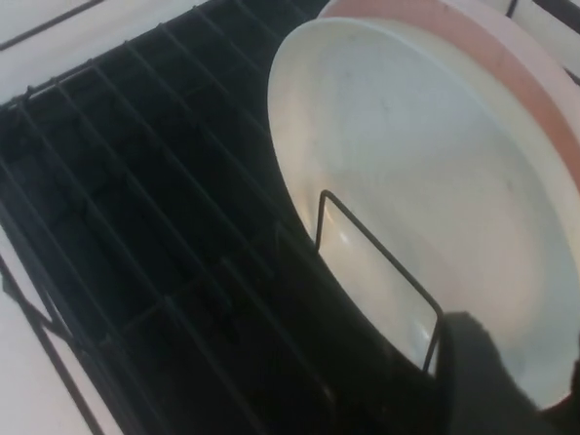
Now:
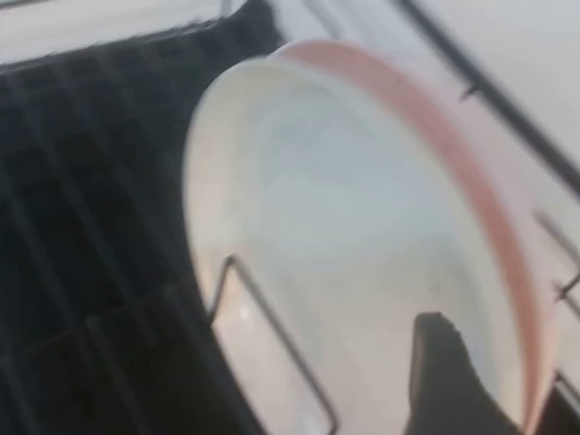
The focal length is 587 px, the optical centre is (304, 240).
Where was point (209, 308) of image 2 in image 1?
[313, 239]
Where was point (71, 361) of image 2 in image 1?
[208, 300]
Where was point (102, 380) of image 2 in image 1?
[236, 312]
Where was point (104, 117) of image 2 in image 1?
[187, 88]
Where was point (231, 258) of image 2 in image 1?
[324, 193]
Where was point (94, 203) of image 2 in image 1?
[195, 166]
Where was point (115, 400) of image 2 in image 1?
[250, 326]
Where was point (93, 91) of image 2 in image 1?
[172, 65]
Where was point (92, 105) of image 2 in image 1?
[174, 79]
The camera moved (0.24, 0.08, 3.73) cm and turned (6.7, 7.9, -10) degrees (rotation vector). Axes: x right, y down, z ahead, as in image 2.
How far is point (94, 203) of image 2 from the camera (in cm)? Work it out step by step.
In image 1: (195, 166)
Lens distortion: small
Without the rotation = (195, 166) rotated by (-6.7, -7.9, 10) degrees = (119, 208)
Shift in x = 119 - 94 = 25 px
Pixels from centre = 119 - 304 = -185 px
Depth = (focal length · move right - pixels from centre · move ahead) / shift = (587 · 0.24 - (-185) · 3.73) / 25 = (140.88 - (-690.05)) / 25 = 830.93 / 25 = 33.2 cm
